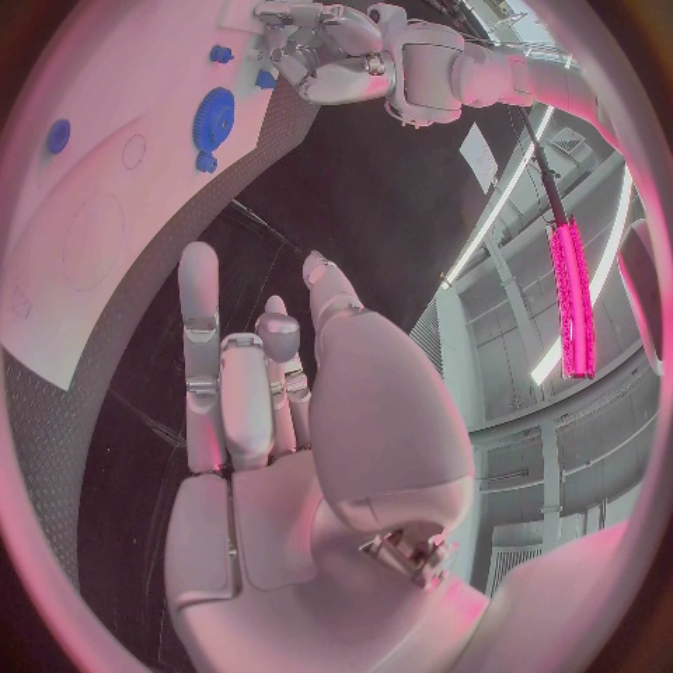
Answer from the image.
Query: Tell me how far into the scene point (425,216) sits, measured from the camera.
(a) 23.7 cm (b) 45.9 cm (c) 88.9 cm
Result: (c) 88.9 cm
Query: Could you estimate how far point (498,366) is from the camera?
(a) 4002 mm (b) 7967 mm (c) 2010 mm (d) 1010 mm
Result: (c) 2010 mm
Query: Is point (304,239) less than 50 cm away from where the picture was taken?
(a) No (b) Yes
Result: (a) No
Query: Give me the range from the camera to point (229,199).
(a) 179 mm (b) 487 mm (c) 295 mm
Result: (c) 295 mm
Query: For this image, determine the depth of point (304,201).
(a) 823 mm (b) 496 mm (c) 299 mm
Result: (a) 823 mm
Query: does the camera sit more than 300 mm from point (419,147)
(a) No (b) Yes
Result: (b) Yes
